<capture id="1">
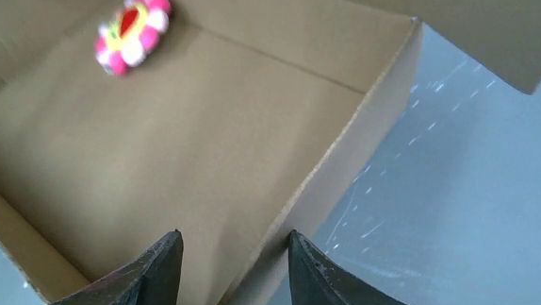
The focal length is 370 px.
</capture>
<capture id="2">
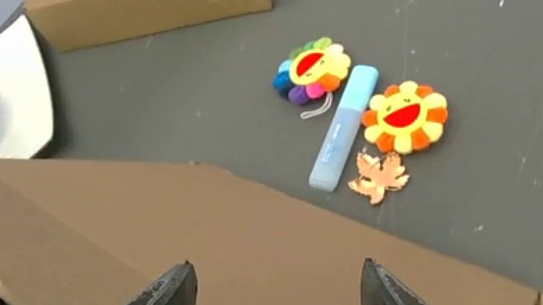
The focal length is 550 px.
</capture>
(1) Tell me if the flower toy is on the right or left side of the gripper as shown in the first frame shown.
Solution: left
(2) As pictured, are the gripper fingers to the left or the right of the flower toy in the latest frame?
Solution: left
